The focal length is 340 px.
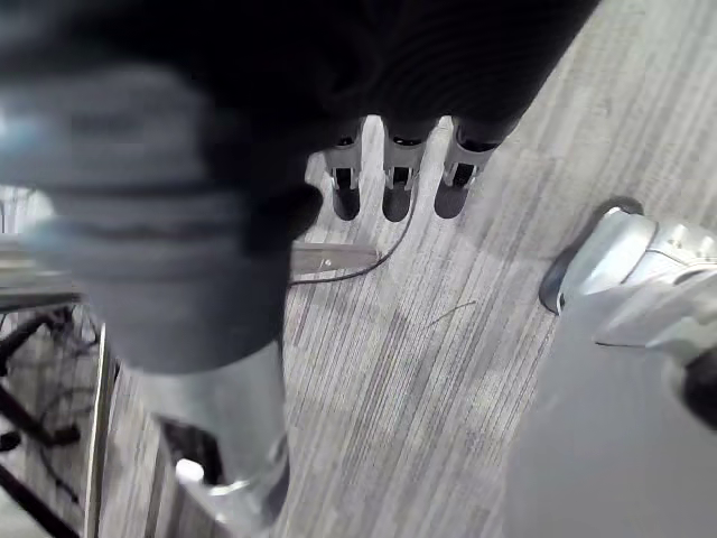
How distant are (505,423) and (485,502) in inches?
5.91

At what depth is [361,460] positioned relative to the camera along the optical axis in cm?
66.7

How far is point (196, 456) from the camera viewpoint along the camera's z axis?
0.230 feet

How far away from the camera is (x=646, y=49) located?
462 millimetres

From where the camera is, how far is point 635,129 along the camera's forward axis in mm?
478

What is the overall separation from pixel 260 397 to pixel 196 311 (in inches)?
0.95

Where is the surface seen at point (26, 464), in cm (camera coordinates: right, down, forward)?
(-105.5, 59.7, 107.4)

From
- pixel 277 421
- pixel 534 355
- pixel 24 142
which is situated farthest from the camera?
pixel 534 355

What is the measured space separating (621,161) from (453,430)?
498mm

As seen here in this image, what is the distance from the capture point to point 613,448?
0.183m

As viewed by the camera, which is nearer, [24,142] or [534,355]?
[24,142]

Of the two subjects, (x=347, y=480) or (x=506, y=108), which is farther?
(x=347, y=480)

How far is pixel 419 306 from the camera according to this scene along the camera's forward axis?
596mm

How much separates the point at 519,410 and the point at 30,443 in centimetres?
143.5

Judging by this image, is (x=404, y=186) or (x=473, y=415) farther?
(x=473, y=415)

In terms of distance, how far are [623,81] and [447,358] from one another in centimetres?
48.6

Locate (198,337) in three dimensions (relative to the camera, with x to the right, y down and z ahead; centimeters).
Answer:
(-2.8, 1.1, 6.3)

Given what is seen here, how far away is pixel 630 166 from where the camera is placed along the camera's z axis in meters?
0.486

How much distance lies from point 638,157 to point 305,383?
67.1 cm

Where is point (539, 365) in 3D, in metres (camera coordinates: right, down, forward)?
(0.301, 0.134, 0.537)

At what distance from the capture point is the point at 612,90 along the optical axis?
0.482m

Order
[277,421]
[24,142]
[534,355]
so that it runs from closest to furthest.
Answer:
1. [24,142]
2. [277,421]
3. [534,355]

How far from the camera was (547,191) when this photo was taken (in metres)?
0.522
